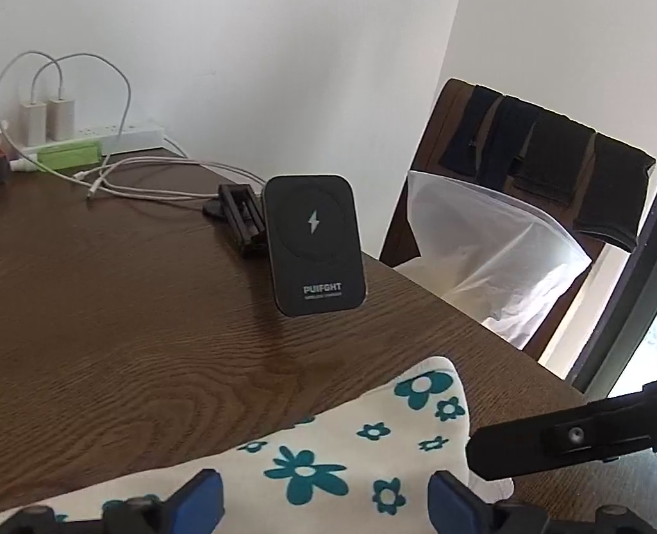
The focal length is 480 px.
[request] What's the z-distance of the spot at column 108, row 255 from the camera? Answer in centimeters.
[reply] 36.4
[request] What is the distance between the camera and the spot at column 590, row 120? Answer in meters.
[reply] 0.930
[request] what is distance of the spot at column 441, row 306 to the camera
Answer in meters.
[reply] 0.389
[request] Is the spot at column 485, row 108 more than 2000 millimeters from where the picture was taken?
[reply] no
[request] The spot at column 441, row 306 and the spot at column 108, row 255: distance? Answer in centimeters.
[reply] 27.8
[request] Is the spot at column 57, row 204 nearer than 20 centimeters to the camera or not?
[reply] no
